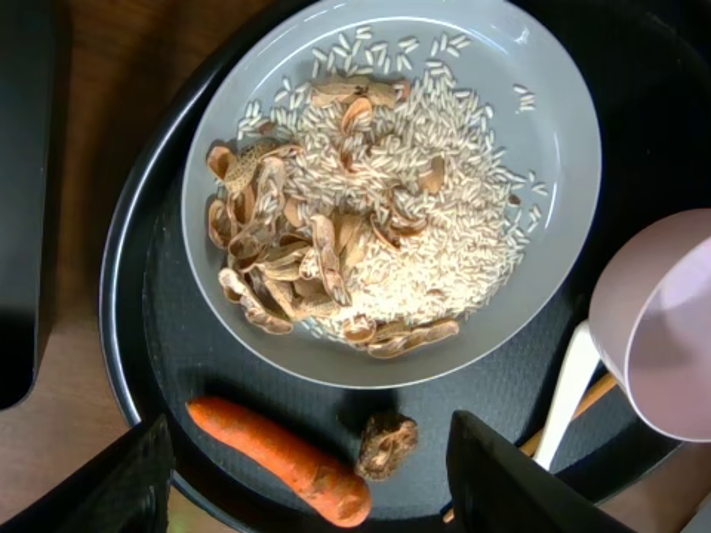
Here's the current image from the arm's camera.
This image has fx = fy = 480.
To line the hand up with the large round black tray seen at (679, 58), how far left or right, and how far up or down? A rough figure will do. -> The sideways and vertical offset from the gripper's axis to the large round black tray seen at (679, 58) is 17 cm right and 6 cm up.
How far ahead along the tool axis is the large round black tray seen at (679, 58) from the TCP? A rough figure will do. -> The forward distance from the fingertips along the tool axis to the large round black tray seen at (679, 58) is 17 cm.
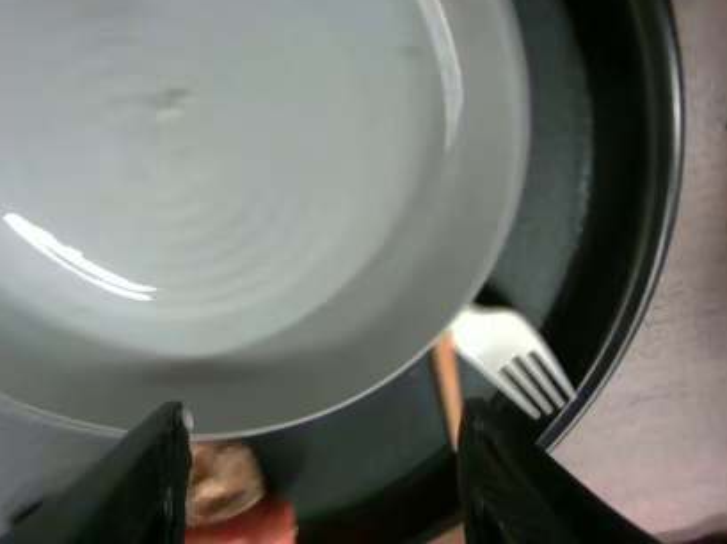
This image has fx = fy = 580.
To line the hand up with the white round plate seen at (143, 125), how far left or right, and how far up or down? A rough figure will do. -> The sideways and vertical offset from the gripper's axis to the white round plate seen at (143, 125) is 5 cm left and 3 cm up.
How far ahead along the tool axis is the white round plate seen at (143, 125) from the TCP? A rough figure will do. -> The forward distance from the fingertips along the tool axis to the white round plate seen at (143, 125) is 8 cm.
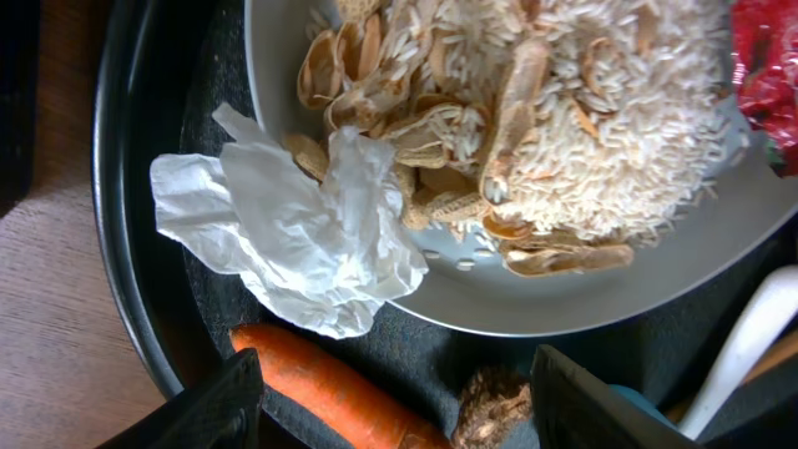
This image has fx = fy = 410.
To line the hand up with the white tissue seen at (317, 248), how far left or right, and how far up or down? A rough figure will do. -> The sideways and vertical offset from the gripper's axis to the white tissue seen at (317, 248) is 2 cm left and 3 cm up.
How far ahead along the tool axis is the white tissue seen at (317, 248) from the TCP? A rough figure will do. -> The forward distance from the fingertips along the tool axis to the white tissue seen at (317, 248) is 1 cm.
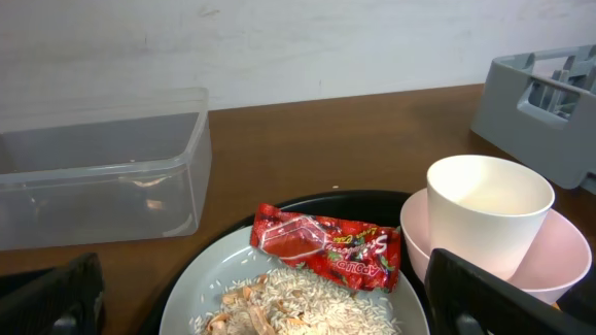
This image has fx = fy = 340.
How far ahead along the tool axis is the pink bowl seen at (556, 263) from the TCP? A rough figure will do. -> The forward distance from the fingertips along the tool axis to the pink bowl seen at (556, 263) is 11 cm.
